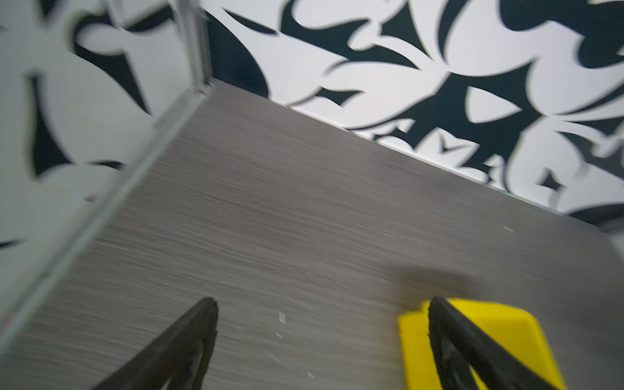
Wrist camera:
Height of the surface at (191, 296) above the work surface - 0.000 metres
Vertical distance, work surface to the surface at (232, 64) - 0.044 metres
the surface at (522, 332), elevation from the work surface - 0.067 metres
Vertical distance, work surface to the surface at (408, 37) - 0.206 metres
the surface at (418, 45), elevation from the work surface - 0.203 metres
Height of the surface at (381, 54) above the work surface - 0.167 metres
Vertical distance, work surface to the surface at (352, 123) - 0.021 metres
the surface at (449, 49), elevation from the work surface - 0.216 metres
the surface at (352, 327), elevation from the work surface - 0.000 metres
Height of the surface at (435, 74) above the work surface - 0.174 metres
